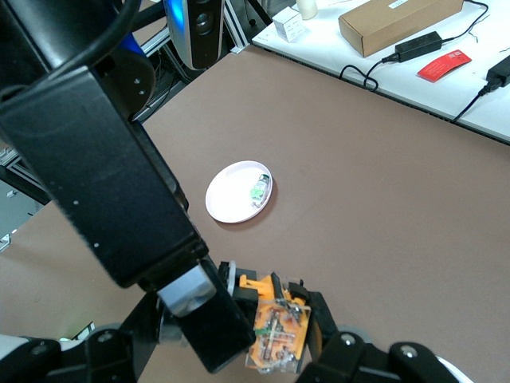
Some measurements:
Set the gripper width for the white plate: how wide is it? Reply in plain English.

Close to 18.5 cm.

Tell me the distance between the box seen at (288,20) and the white plate seen at (229,205). Reply in plain English.

~71.6 cm

